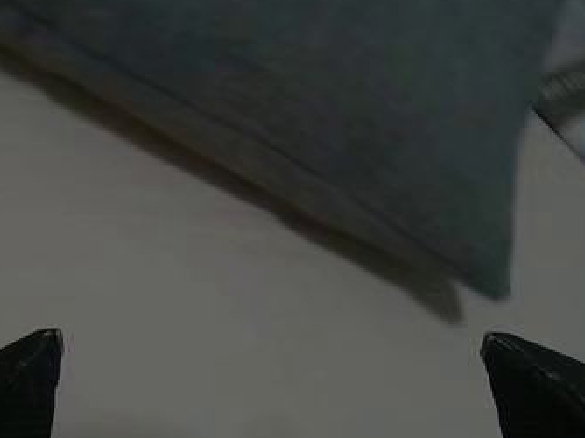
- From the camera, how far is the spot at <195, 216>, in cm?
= 35.3
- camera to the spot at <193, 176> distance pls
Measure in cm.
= 36.7
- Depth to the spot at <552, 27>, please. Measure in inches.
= 15.1
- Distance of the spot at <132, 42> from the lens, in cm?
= 30.7
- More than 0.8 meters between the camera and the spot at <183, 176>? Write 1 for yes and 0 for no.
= 0
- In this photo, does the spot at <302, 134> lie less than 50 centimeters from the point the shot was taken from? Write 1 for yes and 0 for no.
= 1
